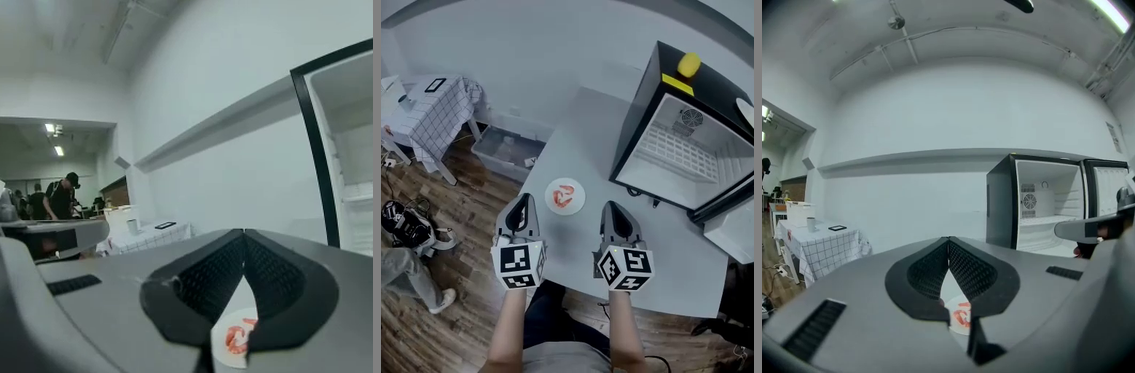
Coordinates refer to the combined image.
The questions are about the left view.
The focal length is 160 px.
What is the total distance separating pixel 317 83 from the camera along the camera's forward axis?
0.18 m

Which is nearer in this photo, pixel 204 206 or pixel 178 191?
pixel 204 206

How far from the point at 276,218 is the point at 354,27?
1045 mm

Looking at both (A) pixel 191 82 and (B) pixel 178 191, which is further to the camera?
(B) pixel 178 191

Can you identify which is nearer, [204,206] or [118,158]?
[204,206]

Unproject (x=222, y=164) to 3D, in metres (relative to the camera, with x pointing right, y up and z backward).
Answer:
(0.251, 0.155, -1.122)

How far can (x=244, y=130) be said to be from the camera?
920mm

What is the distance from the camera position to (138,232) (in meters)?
1.35

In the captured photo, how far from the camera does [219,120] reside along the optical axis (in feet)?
3.37

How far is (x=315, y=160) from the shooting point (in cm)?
19.8

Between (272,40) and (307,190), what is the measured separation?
79.8 centimetres

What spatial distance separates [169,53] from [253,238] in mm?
1764

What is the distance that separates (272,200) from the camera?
2.780 ft

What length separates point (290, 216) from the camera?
2.531ft

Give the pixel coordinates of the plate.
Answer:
(236,338)

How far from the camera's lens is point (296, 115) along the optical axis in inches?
24.85

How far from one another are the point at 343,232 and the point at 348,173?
0.692 feet

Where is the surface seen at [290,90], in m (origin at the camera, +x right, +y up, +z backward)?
(0.520, 0.495, -0.615)
